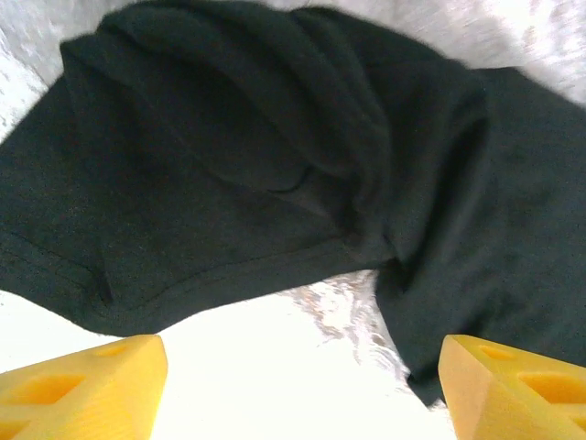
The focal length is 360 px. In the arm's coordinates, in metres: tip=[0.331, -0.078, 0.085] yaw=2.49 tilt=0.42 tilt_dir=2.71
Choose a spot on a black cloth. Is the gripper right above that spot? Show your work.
Black cloth: pixel (221, 153)
Going straight down, the gripper lands at: (235, 249)
Offset right in the image: about -0.005 m
Offset up in the image: about 0.043 m
Image right, in the arm's axes = (cos(yaw), sin(yaw)) = (cos(2.49), sin(2.49)) = (-0.795, 0.606)
Image up, in the arm's axes = (-sin(yaw), cos(yaw)) = (-0.606, -0.795)
Move = offset right * image right + offset up * image up = -0.005 * (-0.795, 0.606) + 0.043 * (-0.606, -0.795) = (-0.022, -0.037) m
Target = tip + move = (0.331, -0.078) + (-0.022, -0.037) = (0.309, -0.115) m
Length of the move = sqrt((-0.022)^2 + (-0.037)^2) = 0.043 m
Lined up (within 0.02 m)? 0.043 >= 0.02, so no
